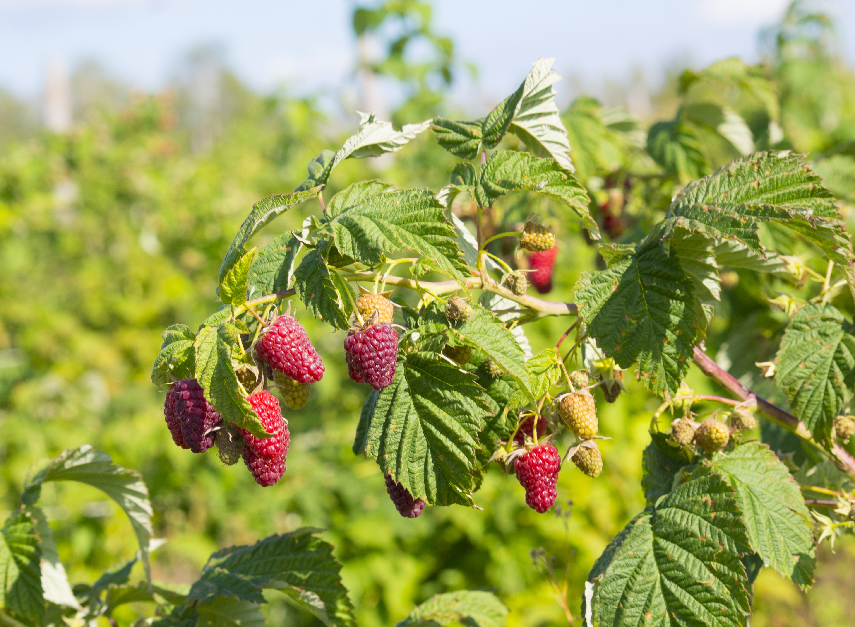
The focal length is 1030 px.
Q: Would the green serrated leaf at x=644, y=314 make it through a 9 centimetres-wide passage?
A) Yes
B) No
A: A)
Q: Can you estimate how long the ripe red raspberry at x=267, y=447 is?
A) 3 centimetres
B) 1 centimetre
A: A)
